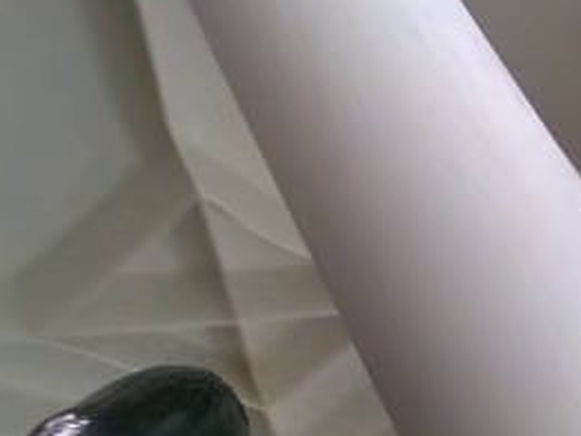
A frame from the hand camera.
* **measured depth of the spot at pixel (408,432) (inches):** 3.6
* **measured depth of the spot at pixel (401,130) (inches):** 4.0
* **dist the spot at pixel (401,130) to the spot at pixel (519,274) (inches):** 0.9
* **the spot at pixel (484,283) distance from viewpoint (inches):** 3.5
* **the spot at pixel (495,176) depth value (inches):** 3.8
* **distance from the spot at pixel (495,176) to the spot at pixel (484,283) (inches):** 0.5
